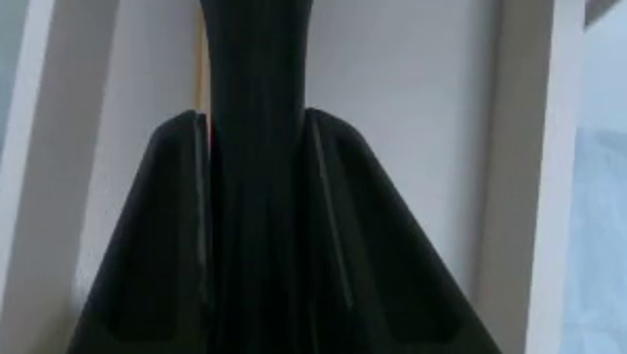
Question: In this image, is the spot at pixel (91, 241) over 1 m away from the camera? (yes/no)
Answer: no

